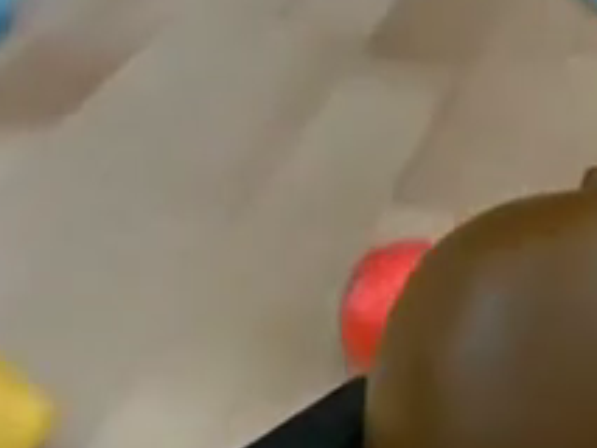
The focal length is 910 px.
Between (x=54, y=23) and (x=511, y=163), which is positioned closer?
(x=511, y=163)

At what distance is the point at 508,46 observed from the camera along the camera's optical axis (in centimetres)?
42.7

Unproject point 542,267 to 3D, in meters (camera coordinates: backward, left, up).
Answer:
(-0.076, -0.021, -0.004)

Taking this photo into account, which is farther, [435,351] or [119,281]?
[119,281]

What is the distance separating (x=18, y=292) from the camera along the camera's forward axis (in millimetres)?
324

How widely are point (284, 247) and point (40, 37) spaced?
0.624ft

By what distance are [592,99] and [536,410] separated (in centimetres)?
34.3

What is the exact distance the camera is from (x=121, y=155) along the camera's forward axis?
1.248ft

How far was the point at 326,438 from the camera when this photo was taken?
8.9cm

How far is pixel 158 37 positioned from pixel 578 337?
0.400 meters

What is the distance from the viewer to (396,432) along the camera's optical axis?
0.081 metres

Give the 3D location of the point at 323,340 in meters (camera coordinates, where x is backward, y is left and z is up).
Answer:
(-0.293, -0.009, -0.037)

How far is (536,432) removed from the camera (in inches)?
2.81

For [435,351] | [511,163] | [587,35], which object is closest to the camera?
[435,351]

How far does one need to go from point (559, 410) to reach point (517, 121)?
32.2cm

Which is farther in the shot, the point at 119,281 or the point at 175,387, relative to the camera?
the point at 119,281

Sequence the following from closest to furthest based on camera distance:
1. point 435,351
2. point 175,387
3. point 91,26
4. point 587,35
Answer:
point 435,351, point 175,387, point 587,35, point 91,26

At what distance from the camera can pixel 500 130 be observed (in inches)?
14.74

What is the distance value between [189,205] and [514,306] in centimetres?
28.2

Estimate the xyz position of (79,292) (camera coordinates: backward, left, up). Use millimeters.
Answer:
(-322, 68, -23)

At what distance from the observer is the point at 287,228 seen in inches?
13.27

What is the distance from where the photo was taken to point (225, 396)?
0.919ft
